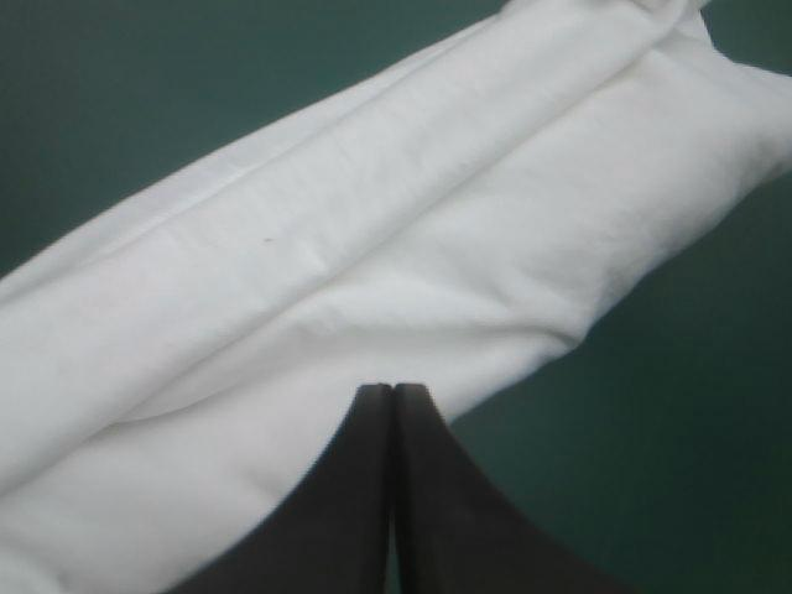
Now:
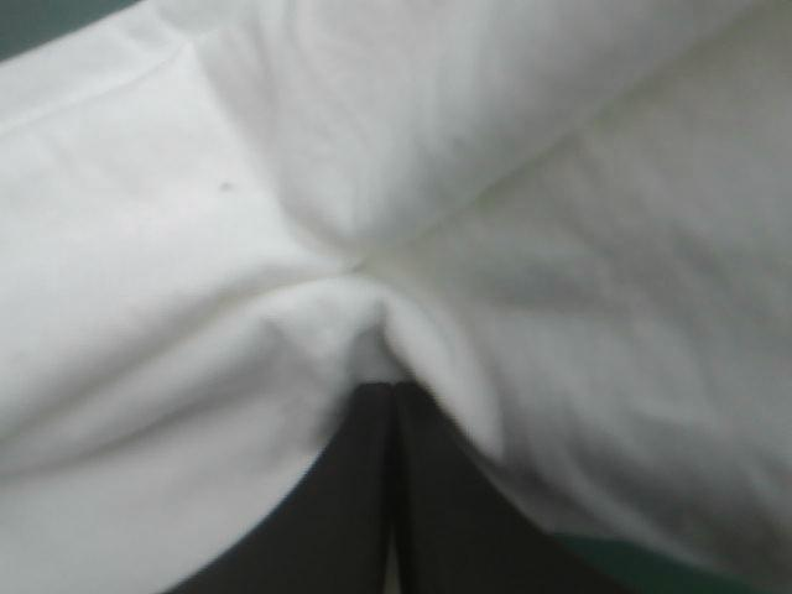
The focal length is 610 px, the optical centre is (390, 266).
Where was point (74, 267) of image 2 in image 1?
[181, 305]
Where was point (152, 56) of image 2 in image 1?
[221, 188]
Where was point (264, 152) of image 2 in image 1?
[284, 239]
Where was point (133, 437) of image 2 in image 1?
[212, 400]
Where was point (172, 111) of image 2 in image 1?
[233, 218]
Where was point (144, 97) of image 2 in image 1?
[217, 211]
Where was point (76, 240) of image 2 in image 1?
[181, 290]
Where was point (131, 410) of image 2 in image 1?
[212, 384]
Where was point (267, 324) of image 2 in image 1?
[288, 334]
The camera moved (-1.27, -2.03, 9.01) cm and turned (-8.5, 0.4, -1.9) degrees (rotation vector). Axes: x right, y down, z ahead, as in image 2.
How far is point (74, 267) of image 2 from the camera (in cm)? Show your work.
In image 1: (181, 305)
Lens distortion: small
Without the rotation = (181, 305) rotated by (8.5, -0.4, 1.9) degrees = (176, 207)
Disparity in x = 176 - 74 = 102 px
Pixels from centre = 176 - 390 = -214 px
Depth = (focal length × move right - pixels from centre × move ahead) / disparity = (610 × (-1.27) - (-214) × 9.01) / 102 = (-774.7 - (-1928.14)) / 102 = 1153.44 / 102 = 11.3 cm
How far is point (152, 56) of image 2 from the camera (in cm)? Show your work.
In image 1: (221, 188)
Lens distortion: small
Without the rotation = (221, 188) rotated by (8.5, -0.4, 1.9) degrees = (215, 87)
Disparity in x = 215 - 152 = 63 px
Pixels from centre = 215 - 390 = -175 px
Depth = (focal length × move right - pixels from centre × move ahead) / disparity = (610 × (-1.27) - (-175) × 9.01) / 63 = (-774.7 - (-1576.75)) / 63 = 802.05 / 63 = 12.7 cm
